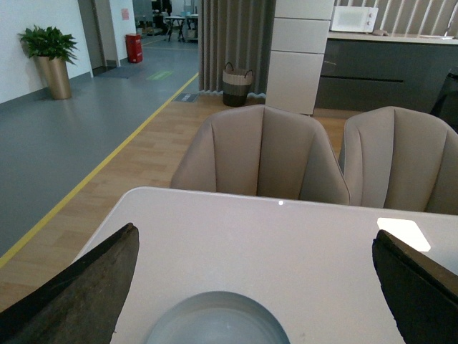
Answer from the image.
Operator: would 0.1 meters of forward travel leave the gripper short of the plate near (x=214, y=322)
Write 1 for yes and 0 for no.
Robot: 1
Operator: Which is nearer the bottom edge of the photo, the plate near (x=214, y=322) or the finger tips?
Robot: the plate near (x=214, y=322)
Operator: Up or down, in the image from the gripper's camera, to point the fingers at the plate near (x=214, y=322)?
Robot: down
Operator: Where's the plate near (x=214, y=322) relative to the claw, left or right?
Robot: left
